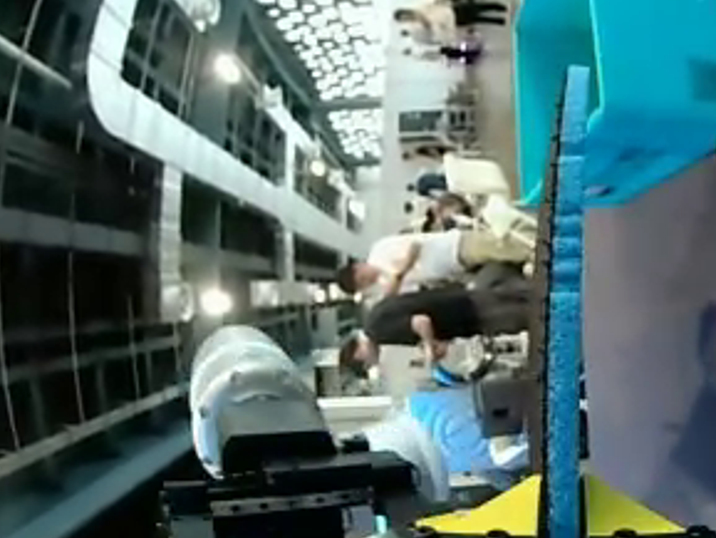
How far does point [593, 13] lie from the point of view of this shot (m)? Roughly is fine. Leave out the unit.
Answer:
0.4
Point [685, 26] is how far from the camera (m)? Roughly is fine. Leave out the unit.
Answer:
0.3
Distance of point [412, 499] from the lens (m)? Roughly is fine. Leave out the unit.
Answer:
0.3
distance camera point [462, 92]
(Unit: m) Roughly is fine. Leave out the unit.
Answer:
6.6
please estimate depth for point [358, 68]
(Unit: m) Roughly is fine. Leave out the unit.
Answer:
7.3
Point [120, 326] closer than 8 m to the lens? (yes/no)
Answer:
yes
Distance of point [491, 380] from the lens (m)? Roughly is fine. Leave out the unit.
Answer:
2.6
